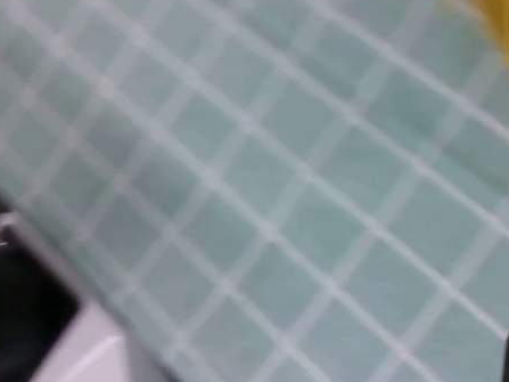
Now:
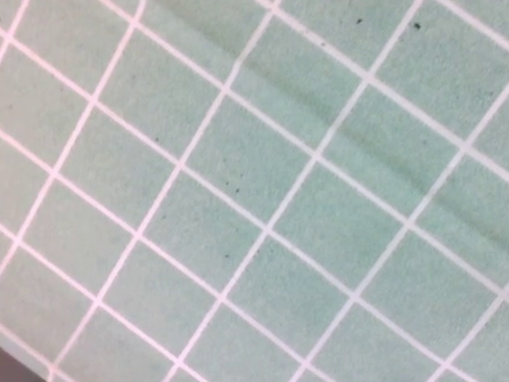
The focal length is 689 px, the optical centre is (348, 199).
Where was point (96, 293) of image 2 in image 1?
out of view
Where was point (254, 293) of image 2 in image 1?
out of view
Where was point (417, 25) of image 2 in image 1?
out of view
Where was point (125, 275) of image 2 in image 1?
out of view
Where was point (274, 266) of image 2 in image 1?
out of view
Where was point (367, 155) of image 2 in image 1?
out of view
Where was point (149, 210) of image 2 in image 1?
out of view
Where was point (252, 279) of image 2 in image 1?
out of view
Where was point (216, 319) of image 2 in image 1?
out of view
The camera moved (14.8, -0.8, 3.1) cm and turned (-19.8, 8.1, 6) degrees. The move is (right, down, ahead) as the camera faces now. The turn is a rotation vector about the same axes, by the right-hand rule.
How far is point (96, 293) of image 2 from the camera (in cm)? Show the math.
In image 1: out of view, so can't triangulate
Estimated depth ≈ 33.6 cm
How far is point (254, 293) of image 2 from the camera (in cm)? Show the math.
In image 1: out of view, so can't triangulate
Estimated depth ≈ 31.6 cm
